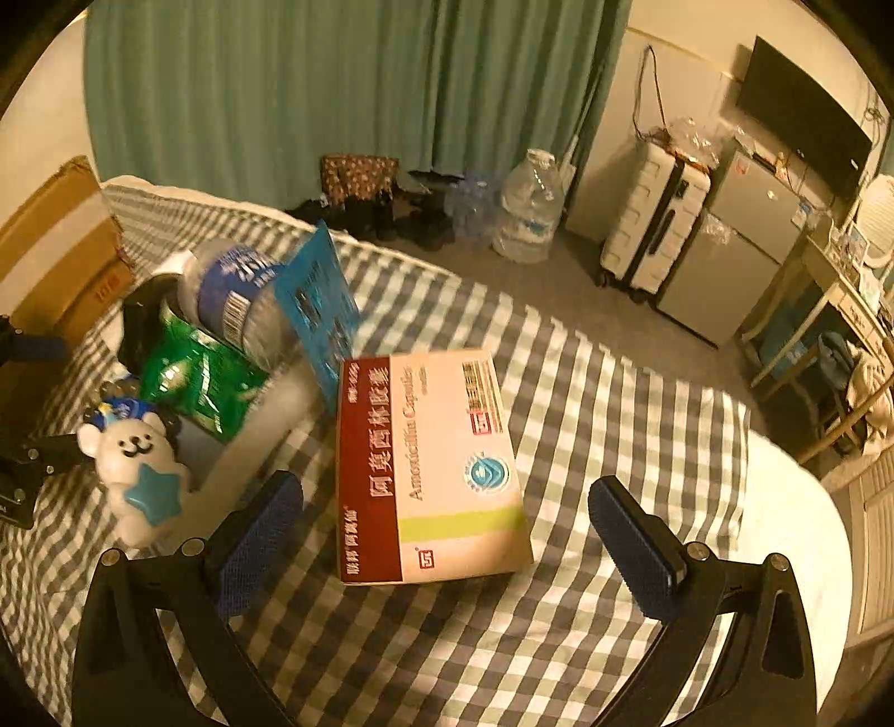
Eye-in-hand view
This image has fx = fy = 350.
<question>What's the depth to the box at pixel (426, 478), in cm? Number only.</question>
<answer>13.1</answer>
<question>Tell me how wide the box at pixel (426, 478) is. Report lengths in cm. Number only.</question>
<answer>7.4</answer>
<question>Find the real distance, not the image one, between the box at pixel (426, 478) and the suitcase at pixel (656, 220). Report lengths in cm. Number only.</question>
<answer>129.2</answer>
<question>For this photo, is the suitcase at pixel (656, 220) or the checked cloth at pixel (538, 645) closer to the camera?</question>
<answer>checked cloth</answer>
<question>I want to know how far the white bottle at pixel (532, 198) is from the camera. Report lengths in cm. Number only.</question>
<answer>107.6</answer>
